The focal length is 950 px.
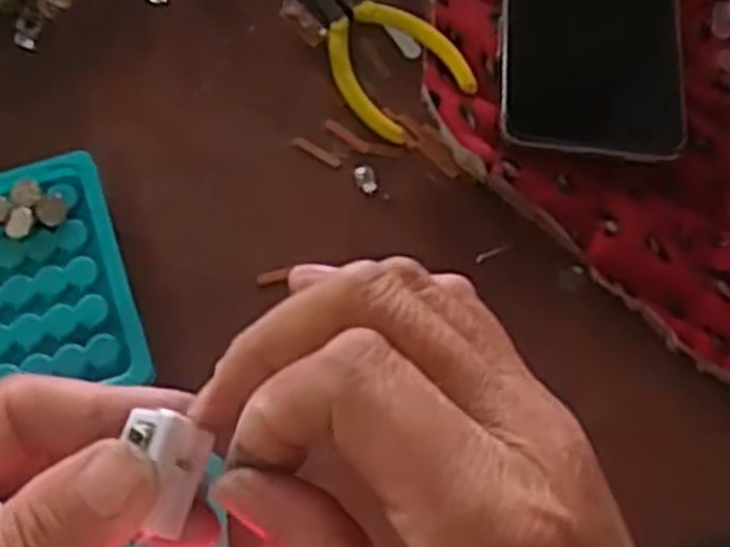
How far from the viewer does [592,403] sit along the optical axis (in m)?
0.37

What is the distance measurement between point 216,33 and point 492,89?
123 mm

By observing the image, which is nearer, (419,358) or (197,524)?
(419,358)

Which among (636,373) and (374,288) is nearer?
(374,288)

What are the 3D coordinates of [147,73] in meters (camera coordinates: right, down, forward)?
(-0.094, -0.086, 0.407)

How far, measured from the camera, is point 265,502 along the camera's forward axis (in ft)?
0.68

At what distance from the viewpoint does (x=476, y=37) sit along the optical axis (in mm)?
413

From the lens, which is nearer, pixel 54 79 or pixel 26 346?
pixel 26 346

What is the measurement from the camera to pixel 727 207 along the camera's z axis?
1.306ft

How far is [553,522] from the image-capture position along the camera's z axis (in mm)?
182

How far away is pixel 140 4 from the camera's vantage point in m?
0.41

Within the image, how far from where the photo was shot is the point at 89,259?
0.35m

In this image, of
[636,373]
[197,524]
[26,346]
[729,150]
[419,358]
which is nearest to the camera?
[419,358]

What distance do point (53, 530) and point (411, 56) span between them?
0.28 meters

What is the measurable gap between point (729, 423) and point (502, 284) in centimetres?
9.9

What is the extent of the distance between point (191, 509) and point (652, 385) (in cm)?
20.8

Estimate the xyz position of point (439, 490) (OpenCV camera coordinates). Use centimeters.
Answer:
(1.4, 4.1, 18.2)

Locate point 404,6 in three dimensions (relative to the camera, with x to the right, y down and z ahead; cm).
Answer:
(1.7, -11.9, 42.3)

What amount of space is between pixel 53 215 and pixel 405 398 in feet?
0.68

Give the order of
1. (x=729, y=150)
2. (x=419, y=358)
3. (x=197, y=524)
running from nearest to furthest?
(x=419, y=358) → (x=197, y=524) → (x=729, y=150)

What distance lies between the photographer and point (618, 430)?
1.192 feet

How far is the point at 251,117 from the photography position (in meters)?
0.41

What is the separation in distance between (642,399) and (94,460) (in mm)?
232
